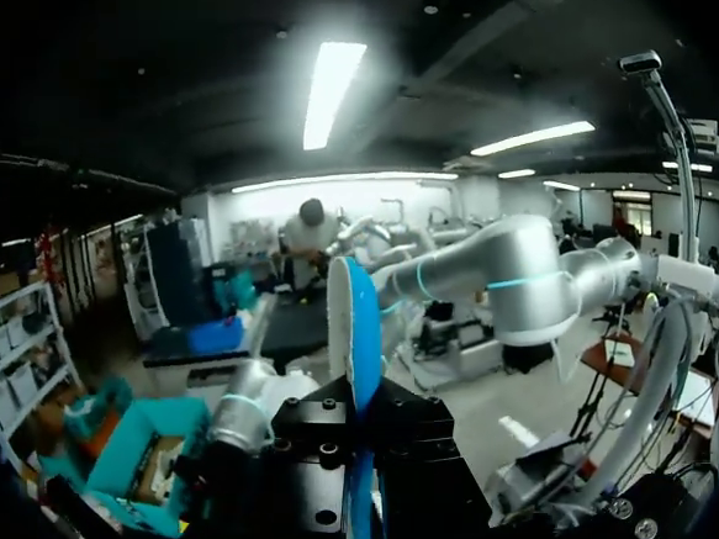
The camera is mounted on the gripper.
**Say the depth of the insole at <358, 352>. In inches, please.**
The insole at <358, 352> appears at a camera distance of 3.9 in.

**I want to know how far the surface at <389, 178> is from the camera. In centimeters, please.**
The distance from the camera to the surface at <389, 178> is 495.0 cm.

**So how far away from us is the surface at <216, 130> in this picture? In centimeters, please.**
The camera is separated from the surface at <216, 130> by 312.4 cm.

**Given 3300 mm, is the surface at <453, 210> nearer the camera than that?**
Nope

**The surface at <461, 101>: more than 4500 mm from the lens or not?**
Nope

